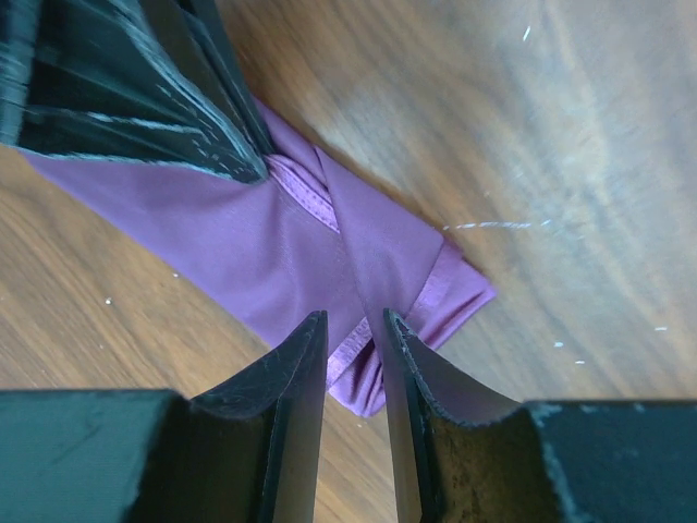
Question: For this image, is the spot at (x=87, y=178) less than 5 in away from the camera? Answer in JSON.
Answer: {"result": false}

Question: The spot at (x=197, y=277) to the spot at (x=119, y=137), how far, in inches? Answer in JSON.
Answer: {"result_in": 2.8}

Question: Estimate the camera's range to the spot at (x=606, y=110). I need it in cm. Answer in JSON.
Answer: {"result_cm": 14.7}

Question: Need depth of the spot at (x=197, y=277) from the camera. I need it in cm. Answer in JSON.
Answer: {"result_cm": 19.1}

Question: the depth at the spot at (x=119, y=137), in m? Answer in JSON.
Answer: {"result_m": 0.138}

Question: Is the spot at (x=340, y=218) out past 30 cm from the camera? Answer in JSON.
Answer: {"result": false}

